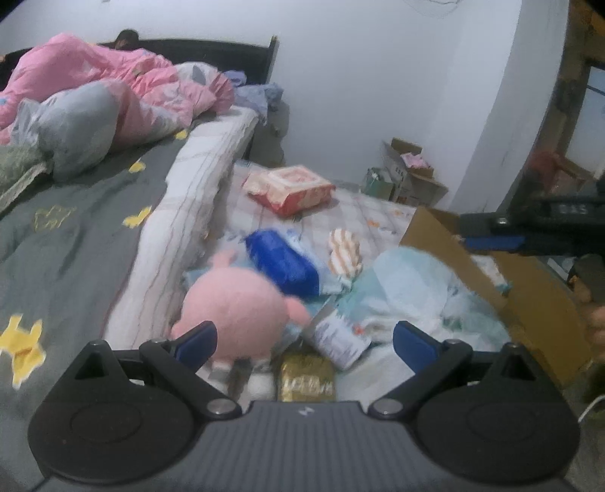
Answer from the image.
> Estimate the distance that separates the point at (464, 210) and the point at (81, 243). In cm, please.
192.2 cm
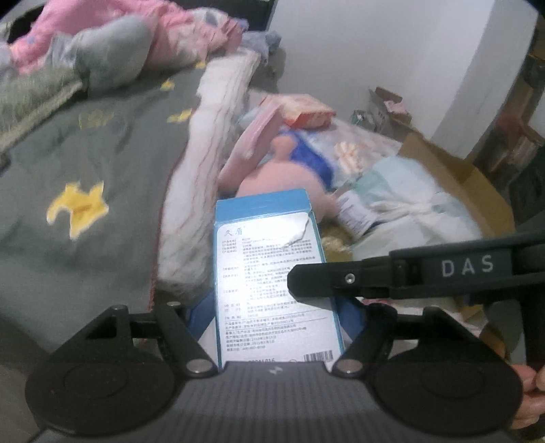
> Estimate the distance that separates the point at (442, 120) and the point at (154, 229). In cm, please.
187.3 cm
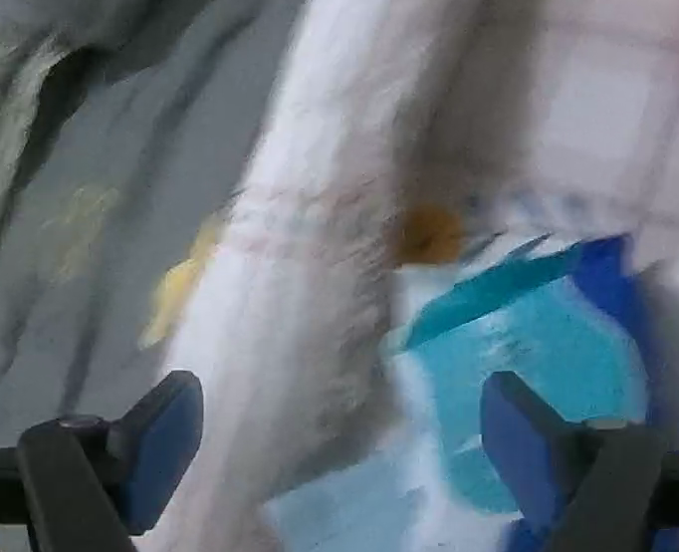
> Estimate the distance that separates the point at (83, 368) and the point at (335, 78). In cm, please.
22.3 cm
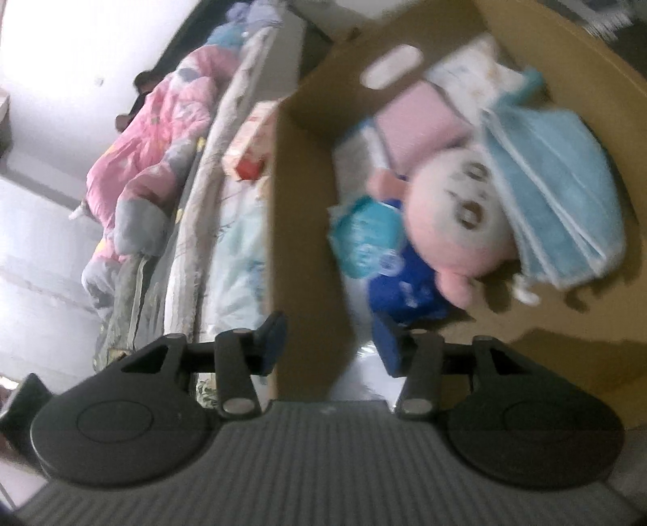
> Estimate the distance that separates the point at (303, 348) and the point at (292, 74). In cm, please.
125.5 cm
